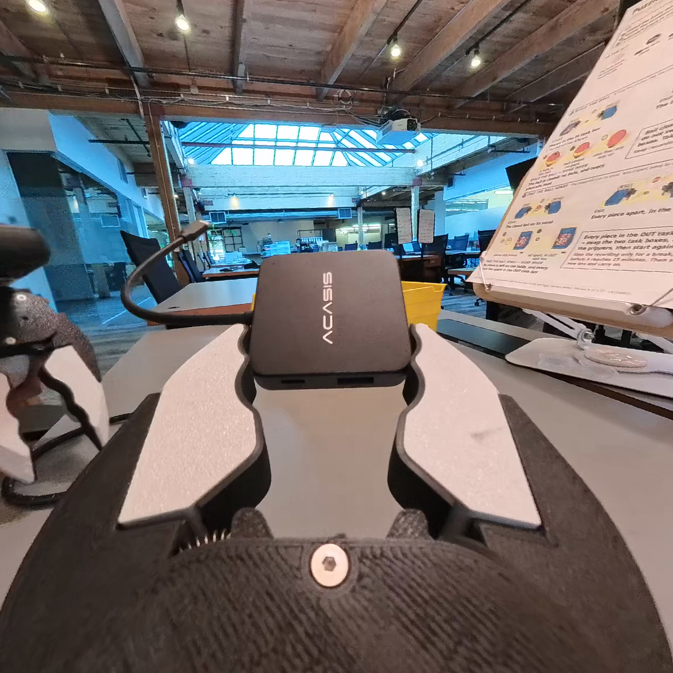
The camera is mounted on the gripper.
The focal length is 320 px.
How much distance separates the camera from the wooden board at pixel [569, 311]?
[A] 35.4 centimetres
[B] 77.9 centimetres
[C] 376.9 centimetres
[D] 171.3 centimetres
[A] 35.4 centimetres
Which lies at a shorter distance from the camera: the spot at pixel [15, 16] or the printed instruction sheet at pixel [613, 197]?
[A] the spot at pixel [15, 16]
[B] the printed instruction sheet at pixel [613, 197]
[B] the printed instruction sheet at pixel [613, 197]
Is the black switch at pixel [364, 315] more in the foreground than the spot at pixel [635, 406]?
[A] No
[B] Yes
[B] Yes
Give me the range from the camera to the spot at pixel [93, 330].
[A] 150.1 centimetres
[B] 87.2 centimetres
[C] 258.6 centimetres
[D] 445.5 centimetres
[D] 445.5 centimetres
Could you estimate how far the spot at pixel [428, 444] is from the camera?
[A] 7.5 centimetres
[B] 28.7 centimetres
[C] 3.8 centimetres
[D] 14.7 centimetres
[A] 7.5 centimetres
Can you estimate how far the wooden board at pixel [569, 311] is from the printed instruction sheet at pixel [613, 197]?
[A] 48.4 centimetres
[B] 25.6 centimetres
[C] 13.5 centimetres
[C] 13.5 centimetres
